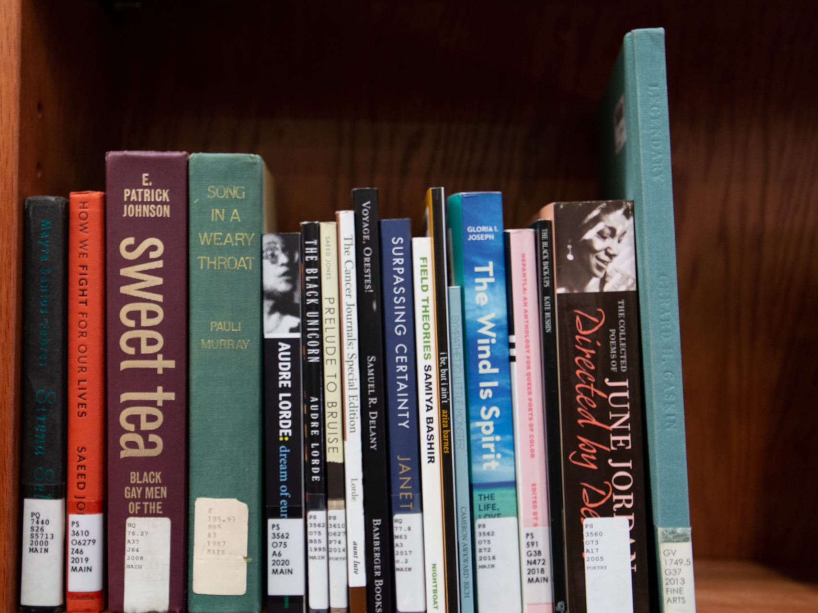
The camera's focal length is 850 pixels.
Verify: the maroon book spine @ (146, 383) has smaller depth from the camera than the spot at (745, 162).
yes
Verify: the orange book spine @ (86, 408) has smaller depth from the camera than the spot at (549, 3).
yes
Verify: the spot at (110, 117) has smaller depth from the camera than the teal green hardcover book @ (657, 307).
no
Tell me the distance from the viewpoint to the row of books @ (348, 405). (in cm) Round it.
44 cm
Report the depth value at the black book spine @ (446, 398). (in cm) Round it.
43 cm
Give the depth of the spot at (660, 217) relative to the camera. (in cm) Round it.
43 cm
